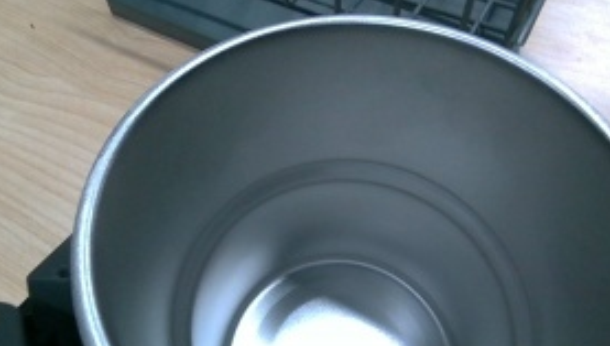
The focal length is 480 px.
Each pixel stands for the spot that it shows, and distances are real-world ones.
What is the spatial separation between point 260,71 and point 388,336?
64mm

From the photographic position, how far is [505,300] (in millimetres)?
86

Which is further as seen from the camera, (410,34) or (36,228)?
(36,228)

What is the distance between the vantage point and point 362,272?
0.367 feet

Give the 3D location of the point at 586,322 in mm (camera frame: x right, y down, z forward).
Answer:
(40, 22, 68)

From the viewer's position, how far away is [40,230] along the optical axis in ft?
0.693

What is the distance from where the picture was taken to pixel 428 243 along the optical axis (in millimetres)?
98

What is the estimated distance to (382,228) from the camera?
102mm

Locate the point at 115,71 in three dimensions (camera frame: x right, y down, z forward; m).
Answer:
(-0.106, -0.057, 0.269)

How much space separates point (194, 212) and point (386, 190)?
0.038m

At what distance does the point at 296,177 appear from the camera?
0.311 feet

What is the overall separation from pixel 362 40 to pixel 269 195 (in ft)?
0.112

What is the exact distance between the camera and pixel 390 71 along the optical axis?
83 millimetres

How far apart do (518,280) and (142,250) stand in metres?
0.063

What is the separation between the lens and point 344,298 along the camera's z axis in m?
0.110

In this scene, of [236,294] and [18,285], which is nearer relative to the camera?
[236,294]

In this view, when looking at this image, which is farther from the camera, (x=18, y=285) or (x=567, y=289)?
(x=18, y=285)
